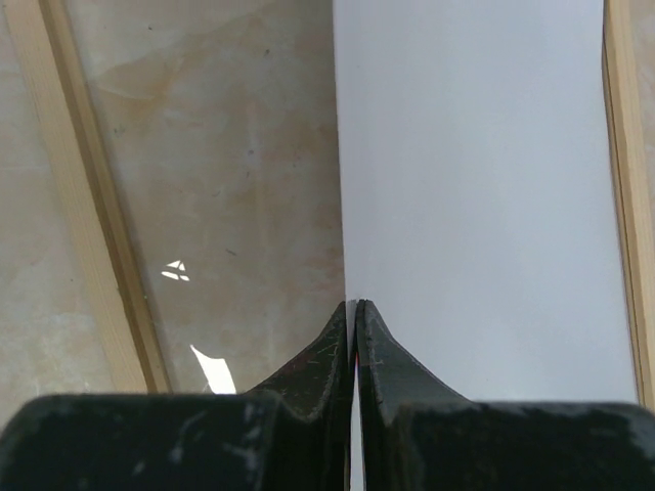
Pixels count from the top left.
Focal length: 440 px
Query: For the log: distance between the surface at (462, 141) and the surface at (408, 243)? Use a full sentence.
Result: The surface at (408, 243) lies at a distance from the surface at (462, 141) of about 6.9 centimetres.
Query: How far does the camera sit from the surface at (408, 243)? Use a full sentence.
Result: From the viewpoint of this photo, the surface at (408, 243) is 25.7 centimetres away.
Query: Let me know the depth of the surface at (125, 238). Use a full sentence.
Result: By my estimate, the surface at (125, 238) is 23.6 centimetres from the camera.
